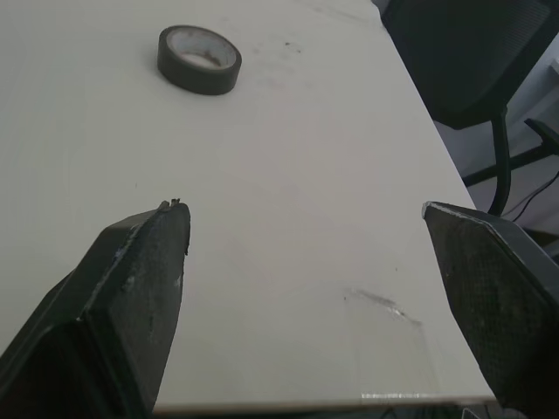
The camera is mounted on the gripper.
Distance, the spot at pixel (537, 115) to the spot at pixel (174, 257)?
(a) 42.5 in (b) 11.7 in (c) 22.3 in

(a)

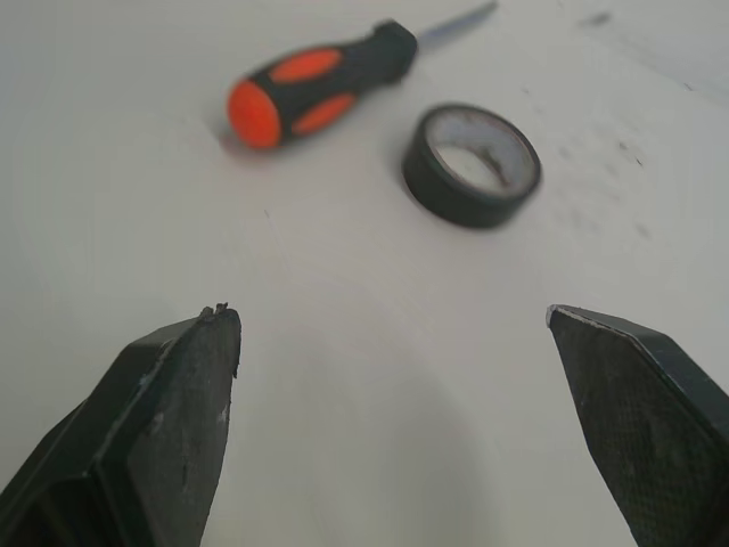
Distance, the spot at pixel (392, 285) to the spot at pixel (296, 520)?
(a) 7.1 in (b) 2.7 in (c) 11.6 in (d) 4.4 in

(b)

